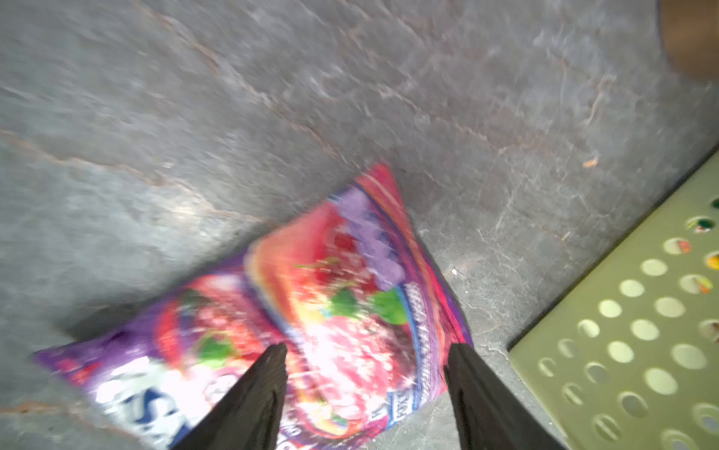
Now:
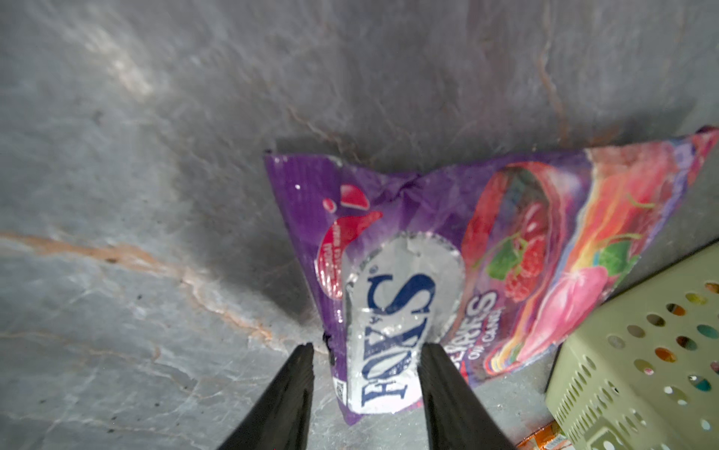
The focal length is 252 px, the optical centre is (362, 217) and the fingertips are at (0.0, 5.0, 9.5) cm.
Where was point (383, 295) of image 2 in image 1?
[136, 411]
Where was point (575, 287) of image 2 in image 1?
[333, 338]
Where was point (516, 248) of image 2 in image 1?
[218, 339]
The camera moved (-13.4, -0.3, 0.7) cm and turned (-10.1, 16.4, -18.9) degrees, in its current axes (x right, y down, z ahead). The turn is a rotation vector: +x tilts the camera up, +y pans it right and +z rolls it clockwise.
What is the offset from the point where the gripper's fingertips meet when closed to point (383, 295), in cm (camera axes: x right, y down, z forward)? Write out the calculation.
Same point in image 1: (136, 411)
Lens distortion: small
With the camera's turn undone = (136, 411) rotated by (10.1, -16.4, 18.9) degrees = (-73, 295)
Parallax in x = -73 - 383 = -456 px
Pixels from centre = -73 - 362 = -435 px
Depth = (focal length × move right - pixels from centre × move ahead) / parallax = (252 × (-13.4) - (-435) × 0.7) / (-456) = (-3376.8 - (-304.5)) / (-456) = -3072.3 / (-456) = 6.7 cm
Right of the camera ≈ 0.6 cm
Down from the camera ≈ 1.9 cm
Offset = (right, down, depth) - fingertips = (0.6, 1.9, 6.7) - (0.0, 5.0, 9.5) = (0.6, -3.1, -2.8) cm
Between the fingers? no
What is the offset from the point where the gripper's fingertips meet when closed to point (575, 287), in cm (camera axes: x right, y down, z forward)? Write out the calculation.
Same point in image 1: (333, 338)
Lens distortion: small
With the camera's turn undone = (333, 338) rotated by (10.1, -16.4, 18.9) degrees = (228, 268)
Parallax in x = 228 - 575 = -347 px
Pixels from centre = 228 - 362 = -134 px
Depth = (focal length × move right - pixels from centre × move ahead) / parallax = (252 × (-13.4) - (-134) × 0.7) / (-347) = (-3376.8 - (-93.8)) / (-347) = -3283 / (-347) = 9.5 cm
Right of the camera = (x - centre x) × depth / focal length = (575 - 362) × 9.5 / 252 = 8.0 cm
Down from the camera = (y - centre y) × depth / focal length = (287 - 217) × 9.5 / 252 = 2.6 cm
Offset = (right, down, depth) - fingertips = (8.0, 2.6, 9.5) - (0.0, 5.0, 9.5) = (8.0, -2.4, 0.0) cm
Between the fingers? no
